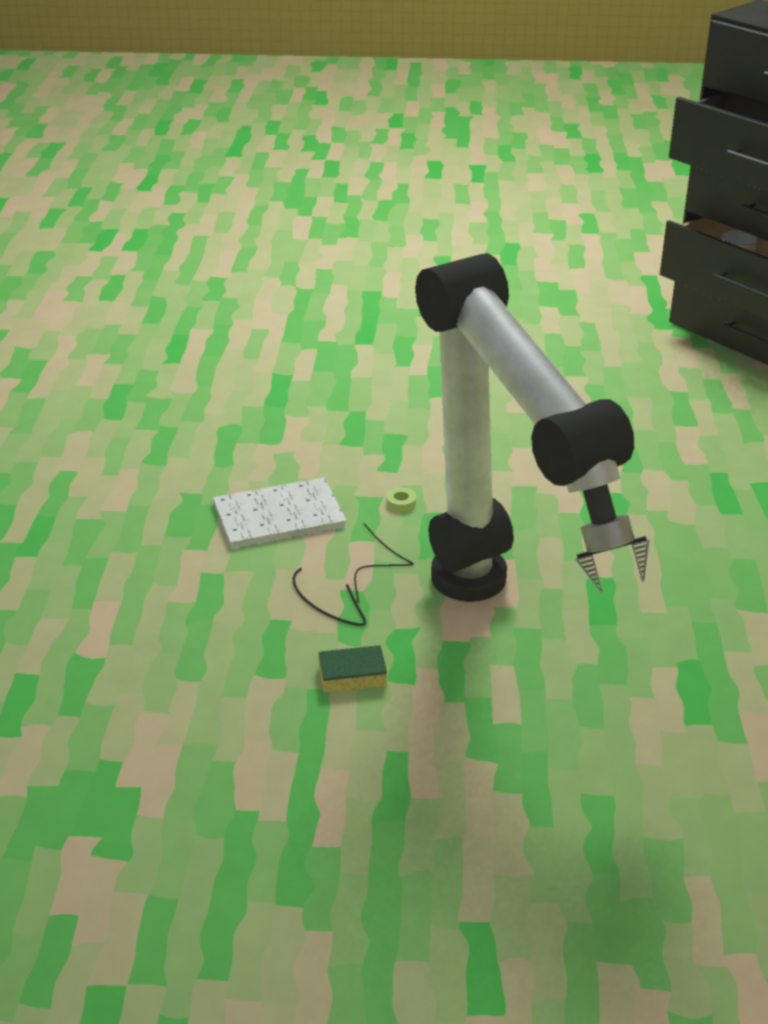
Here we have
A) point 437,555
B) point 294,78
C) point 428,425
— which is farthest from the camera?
point 294,78

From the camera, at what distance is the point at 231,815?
2.10m

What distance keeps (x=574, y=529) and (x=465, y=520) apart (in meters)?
0.35

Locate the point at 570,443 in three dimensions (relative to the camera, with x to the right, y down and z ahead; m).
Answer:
(0.282, -0.104, 2.051)

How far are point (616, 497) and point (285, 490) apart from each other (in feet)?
2.25

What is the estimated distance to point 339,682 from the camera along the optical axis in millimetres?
2317

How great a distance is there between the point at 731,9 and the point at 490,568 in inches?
56.84

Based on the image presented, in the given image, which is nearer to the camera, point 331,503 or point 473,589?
point 473,589

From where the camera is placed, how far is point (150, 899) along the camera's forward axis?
1971mm

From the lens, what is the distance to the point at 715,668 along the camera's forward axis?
2380mm

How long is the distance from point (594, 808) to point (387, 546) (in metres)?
0.75

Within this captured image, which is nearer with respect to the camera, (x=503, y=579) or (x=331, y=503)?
(x=503, y=579)

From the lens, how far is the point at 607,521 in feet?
6.94

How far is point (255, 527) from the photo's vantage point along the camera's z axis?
268.9cm

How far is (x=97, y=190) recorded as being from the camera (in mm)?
4141

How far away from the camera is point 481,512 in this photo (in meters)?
2.46

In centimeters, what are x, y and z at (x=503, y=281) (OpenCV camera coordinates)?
(20.0, -38.5, 226.5)
